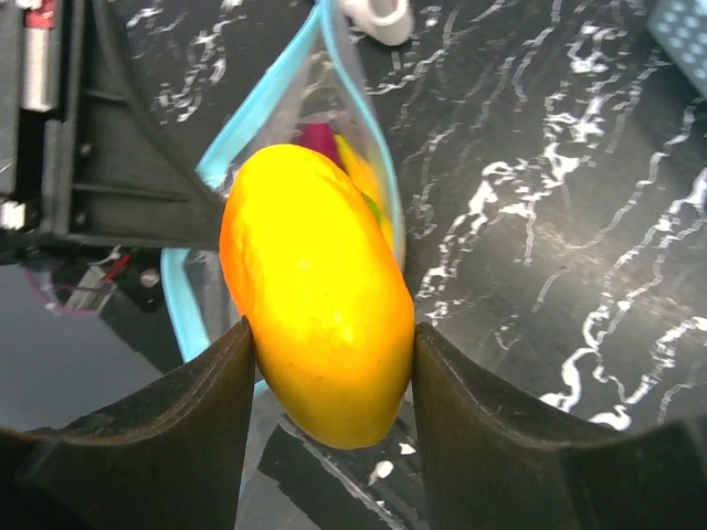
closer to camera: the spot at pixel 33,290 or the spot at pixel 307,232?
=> spot at pixel 307,232
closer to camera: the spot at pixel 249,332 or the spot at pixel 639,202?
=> spot at pixel 249,332
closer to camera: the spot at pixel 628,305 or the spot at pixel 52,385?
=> spot at pixel 628,305
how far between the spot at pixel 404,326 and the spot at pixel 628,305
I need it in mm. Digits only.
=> 326
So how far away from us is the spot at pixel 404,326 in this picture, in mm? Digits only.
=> 130
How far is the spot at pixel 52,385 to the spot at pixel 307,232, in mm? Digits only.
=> 544
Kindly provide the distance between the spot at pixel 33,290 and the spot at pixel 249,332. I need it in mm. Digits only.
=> 541
